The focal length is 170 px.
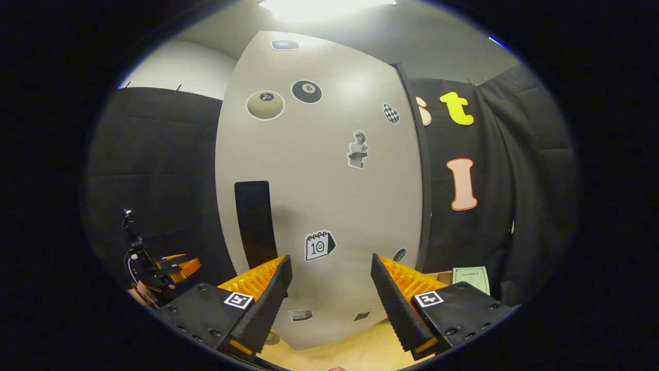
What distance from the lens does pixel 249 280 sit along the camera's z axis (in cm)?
9.0

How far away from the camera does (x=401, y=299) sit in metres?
0.067
